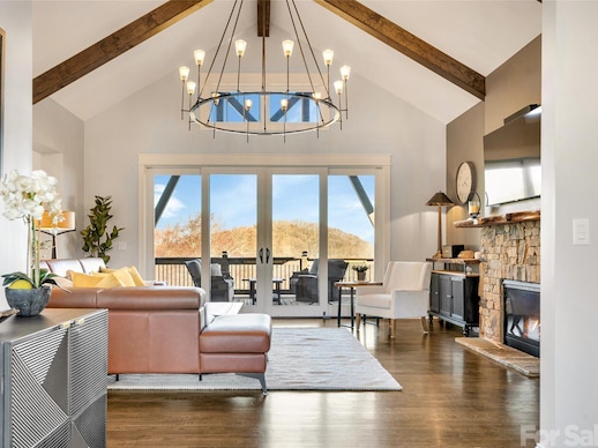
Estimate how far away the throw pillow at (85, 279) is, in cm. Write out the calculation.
Edge pixels: (68, 275), (102, 279)
Physical size ≈ 27.5 cm
Apparent size = √((102 - 68)² + (279 - 275)²) = 34 px
Focal length ≈ 500 px
Depth = focal length × physical size / apparent size = 500 × 27.5 / 34 = 404.4 cm
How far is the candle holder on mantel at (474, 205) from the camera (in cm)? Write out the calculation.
Edge pixels: (473, 191), (473, 219)
Physical size ≈ 33.4 cm
Apparent size = 219 - 191 = 28 px
Depth = focal length × physical size / apparent size = 500 × 33.4 / 28 = 596.4 cm
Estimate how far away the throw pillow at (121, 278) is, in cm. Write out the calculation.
Edge pixels: (110, 272), (135, 285)
Physical size ≈ 28.3 cm
Apparent size = √((135 - 110)² + (285 - 272)²) = 28 px
Depth = focal length × physical size / apparent size = 500 × 28.3 / 28 = 505.4 cm
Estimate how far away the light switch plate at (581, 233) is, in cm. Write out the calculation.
Edge pixels: (581, 218), (581, 245)
Physical size ≈ 11.9 cm
Apparent size = 245 - 218 = 27 px
Depth = focal length × physical size / apparent size = 500 × 11.9 / 27 = 220.4 cm
